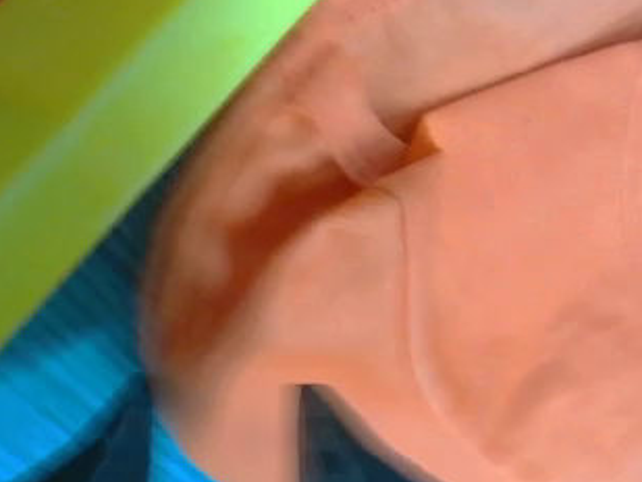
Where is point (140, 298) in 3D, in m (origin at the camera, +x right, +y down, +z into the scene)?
(-0.037, 0.012, 0.162)

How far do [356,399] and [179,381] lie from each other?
55 millimetres

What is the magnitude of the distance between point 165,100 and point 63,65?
0.037ft

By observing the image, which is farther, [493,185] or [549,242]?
[549,242]

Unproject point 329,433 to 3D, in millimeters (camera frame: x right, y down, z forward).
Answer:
(1, 27, 113)

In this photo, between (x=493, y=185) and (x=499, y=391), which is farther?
(x=499, y=391)

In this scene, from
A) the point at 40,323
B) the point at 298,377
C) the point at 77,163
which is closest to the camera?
the point at 77,163

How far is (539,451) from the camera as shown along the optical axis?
0.263 meters

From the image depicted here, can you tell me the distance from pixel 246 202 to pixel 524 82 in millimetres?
93

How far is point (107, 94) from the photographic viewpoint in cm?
7.8

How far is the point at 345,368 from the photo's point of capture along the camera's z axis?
7.70 inches

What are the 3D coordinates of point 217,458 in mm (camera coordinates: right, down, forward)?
(-23, 49, 180)

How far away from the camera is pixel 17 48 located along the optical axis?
89mm

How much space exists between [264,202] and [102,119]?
88 mm

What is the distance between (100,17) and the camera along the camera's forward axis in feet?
0.279

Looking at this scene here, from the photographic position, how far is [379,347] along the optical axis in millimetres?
199

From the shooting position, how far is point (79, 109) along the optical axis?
0.077 meters

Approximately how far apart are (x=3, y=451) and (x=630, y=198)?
20.4cm

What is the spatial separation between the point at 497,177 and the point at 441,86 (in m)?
0.036

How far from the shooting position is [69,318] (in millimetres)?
153

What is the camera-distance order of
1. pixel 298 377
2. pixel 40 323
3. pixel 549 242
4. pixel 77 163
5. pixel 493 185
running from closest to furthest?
pixel 77 163 → pixel 40 323 → pixel 298 377 → pixel 493 185 → pixel 549 242

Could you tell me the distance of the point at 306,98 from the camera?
0.553 feet
